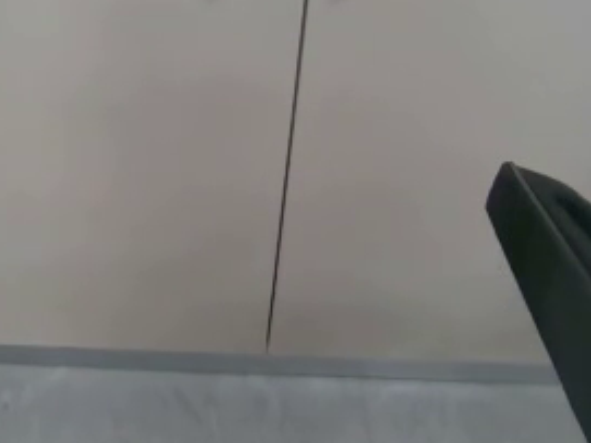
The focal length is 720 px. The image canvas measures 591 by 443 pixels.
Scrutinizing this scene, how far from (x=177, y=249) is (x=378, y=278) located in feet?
0.60

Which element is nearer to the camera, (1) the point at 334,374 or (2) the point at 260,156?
(2) the point at 260,156

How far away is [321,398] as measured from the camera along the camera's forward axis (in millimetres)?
834

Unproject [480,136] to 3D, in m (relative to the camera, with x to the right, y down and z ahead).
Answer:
(0.133, -0.063, 0.555)

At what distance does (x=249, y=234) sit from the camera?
24.08 inches

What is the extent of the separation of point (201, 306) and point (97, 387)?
0.712 ft

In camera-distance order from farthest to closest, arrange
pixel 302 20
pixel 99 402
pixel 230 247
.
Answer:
pixel 99 402 > pixel 230 247 > pixel 302 20

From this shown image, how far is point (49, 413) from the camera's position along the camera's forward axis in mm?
770

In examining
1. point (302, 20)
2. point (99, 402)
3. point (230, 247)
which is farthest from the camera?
point (99, 402)

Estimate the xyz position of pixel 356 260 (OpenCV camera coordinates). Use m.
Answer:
(0.050, 0.034, 0.644)

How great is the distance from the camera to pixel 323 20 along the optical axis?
1.558ft

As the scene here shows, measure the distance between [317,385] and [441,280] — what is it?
0.813 ft

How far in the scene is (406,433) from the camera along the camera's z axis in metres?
0.82

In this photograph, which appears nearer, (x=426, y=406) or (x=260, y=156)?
(x=260, y=156)

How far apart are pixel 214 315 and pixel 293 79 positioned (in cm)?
27.3

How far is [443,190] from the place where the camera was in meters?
0.59

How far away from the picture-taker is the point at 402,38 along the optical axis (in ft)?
1.61

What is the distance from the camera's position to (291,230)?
2.007 ft

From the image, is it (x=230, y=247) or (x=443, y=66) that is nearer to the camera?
(x=443, y=66)

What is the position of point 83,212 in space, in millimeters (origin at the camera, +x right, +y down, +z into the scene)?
(-177, -8, 576)

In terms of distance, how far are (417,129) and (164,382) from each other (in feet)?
1.46

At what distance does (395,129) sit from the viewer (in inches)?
21.46

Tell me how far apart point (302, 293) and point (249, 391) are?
213 mm
